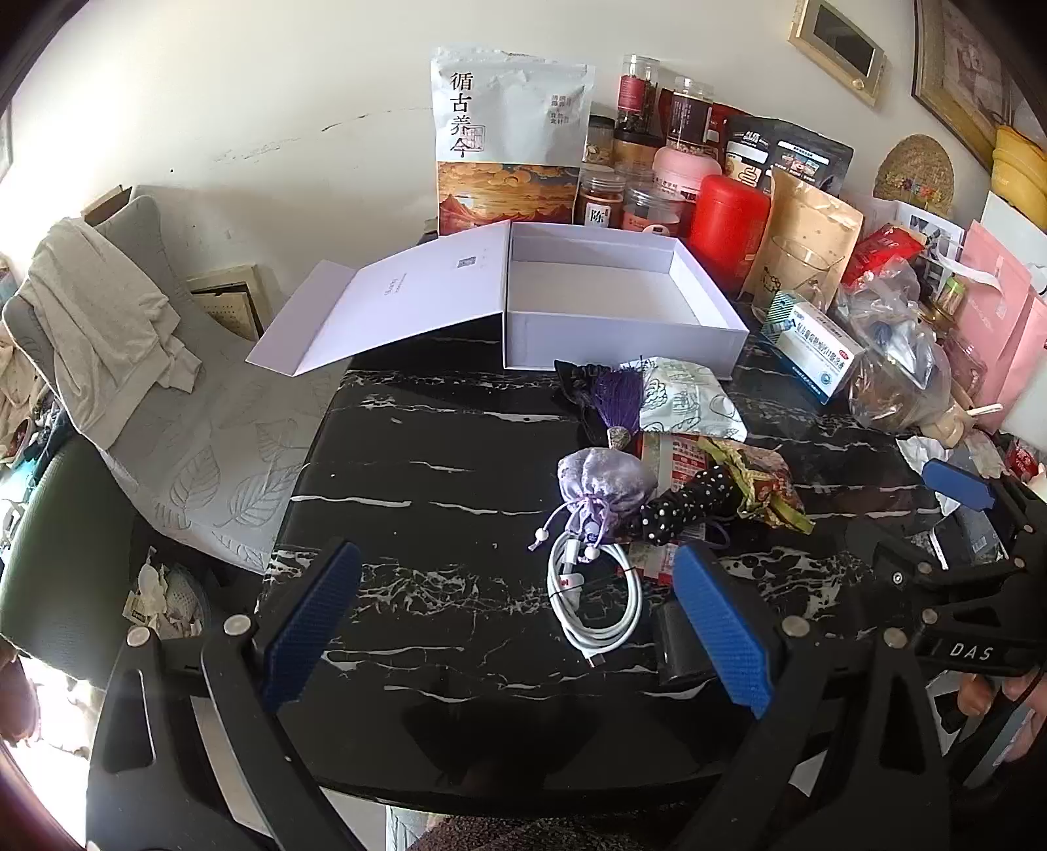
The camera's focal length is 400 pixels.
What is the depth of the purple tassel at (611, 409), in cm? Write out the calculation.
Physical size ≈ 3.3 cm
Edge pixels: (595, 409), (639, 409)
Size in the image = 639 - 595 = 44 px
Distance from the camera = focal length × physical size / size in the image = 400 × 3.3 / 44 = 30.0 cm
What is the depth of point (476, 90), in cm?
36.2
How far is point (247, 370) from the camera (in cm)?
73.2
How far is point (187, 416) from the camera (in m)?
0.603
